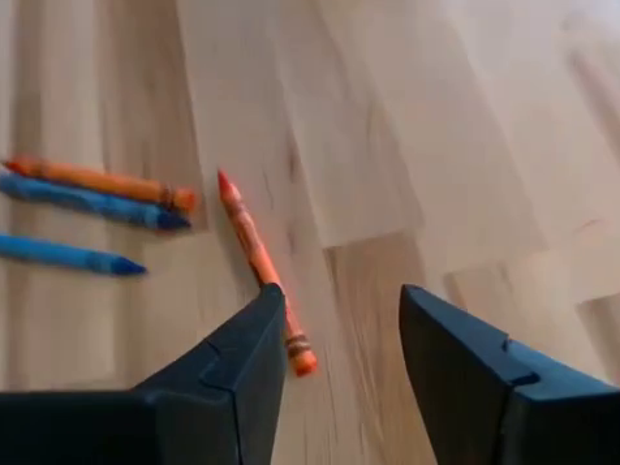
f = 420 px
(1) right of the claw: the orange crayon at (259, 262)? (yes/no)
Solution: no
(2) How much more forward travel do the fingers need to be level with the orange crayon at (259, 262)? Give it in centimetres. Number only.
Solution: 6.0
